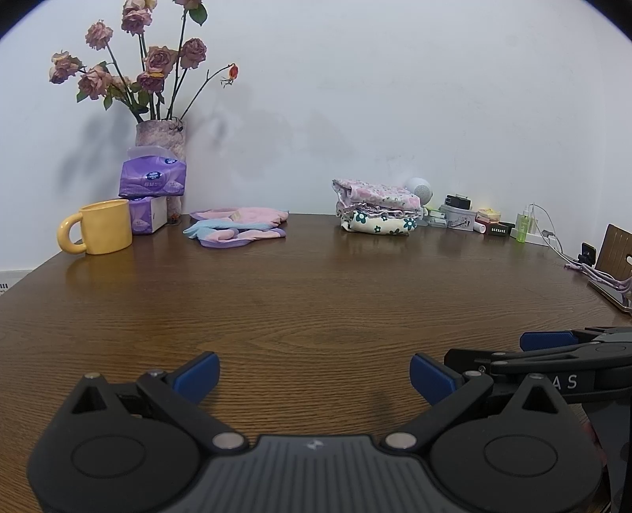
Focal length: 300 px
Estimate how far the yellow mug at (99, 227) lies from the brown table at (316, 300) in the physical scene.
36.6cm.
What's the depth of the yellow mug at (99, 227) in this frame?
36.7cm.
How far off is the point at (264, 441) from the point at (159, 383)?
4.6cm.
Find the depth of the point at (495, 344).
24.1cm.
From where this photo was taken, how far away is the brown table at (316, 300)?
30.0cm.
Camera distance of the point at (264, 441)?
6.1cm.
